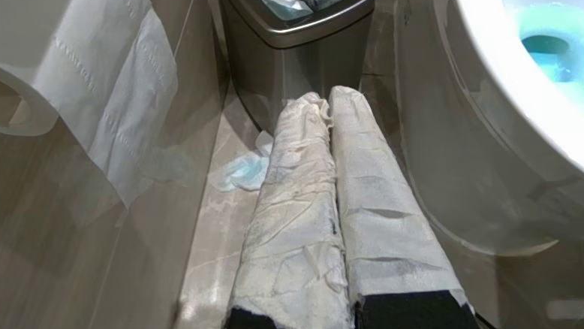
Question: Distance from camera to the surface at (513, 58): does it exceed 30 cm?
Options: Yes | No
Answer: Yes

Question: So how far away from us is the surface at (37, 88) in this picture?
Options: 10.1 cm | 19.2 cm | 5.3 cm
Answer: 19.2 cm

Question: Range to the surface at (454, 3)?
Options: 47.4 cm | 67.6 cm
Answer: 47.4 cm

Question: Tell which is farther away: the surface at (235, 4) or the surface at (10, 262).
Options: the surface at (235, 4) | the surface at (10, 262)
Answer: the surface at (235, 4)

Question: How much distance separates the camera from the surface at (194, 75)?
Options: 43.4 cm | 71.4 cm
Answer: 71.4 cm

Question: How far is the surface at (224, 48) from me, looking through this camera?
Options: 19.8 cm | 32.4 cm | 87.1 cm | 53.2 cm
Answer: 87.1 cm

Question: What's the as-the-crow-flies distance from the surface at (194, 75) to the surface at (10, 262)?
Options: 43.0 cm | 23.7 cm
Answer: 43.0 cm

